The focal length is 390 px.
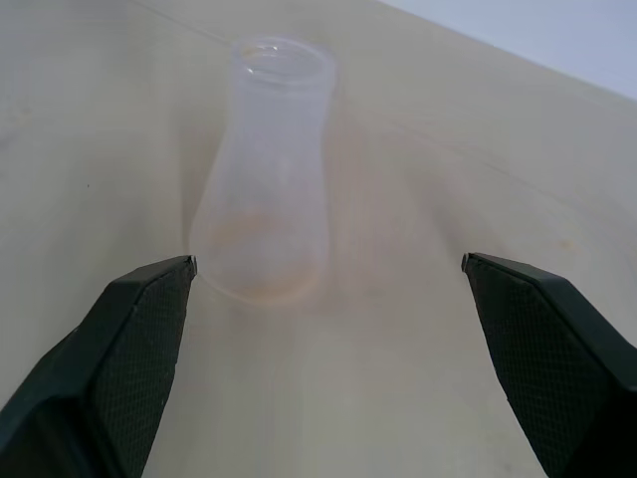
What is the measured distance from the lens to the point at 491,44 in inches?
21.63

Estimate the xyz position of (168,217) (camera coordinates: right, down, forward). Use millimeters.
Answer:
(-77, -11, 208)

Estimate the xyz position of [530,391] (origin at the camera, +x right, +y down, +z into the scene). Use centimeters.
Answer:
(4.1, 2.9, 7.3)

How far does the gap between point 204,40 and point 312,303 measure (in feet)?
0.851

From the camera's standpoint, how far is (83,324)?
64 millimetres

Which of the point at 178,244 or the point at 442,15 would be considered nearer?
the point at 178,244

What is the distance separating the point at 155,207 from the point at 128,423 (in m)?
0.164

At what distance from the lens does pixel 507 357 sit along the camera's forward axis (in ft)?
0.267

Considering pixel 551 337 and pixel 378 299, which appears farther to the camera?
pixel 378 299

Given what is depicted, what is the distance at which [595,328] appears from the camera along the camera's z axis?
0.205 ft

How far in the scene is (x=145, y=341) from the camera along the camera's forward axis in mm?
69

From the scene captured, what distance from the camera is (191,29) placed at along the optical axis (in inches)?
13.71

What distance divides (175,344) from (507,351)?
0.234 ft

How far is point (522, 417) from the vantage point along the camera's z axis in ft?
0.249

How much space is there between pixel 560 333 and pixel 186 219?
18.3 cm

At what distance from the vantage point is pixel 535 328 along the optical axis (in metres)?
0.071

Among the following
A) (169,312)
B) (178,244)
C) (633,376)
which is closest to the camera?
(633,376)

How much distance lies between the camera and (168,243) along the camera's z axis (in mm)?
198

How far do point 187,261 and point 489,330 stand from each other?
73 mm

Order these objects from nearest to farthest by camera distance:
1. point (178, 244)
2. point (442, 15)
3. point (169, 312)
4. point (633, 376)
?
point (633, 376) → point (169, 312) → point (178, 244) → point (442, 15)

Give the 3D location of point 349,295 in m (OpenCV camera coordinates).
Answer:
(0.019, 0.030, 0.208)

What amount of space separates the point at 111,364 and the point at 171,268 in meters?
0.028

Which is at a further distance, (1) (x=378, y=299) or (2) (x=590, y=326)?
(1) (x=378, y=299)
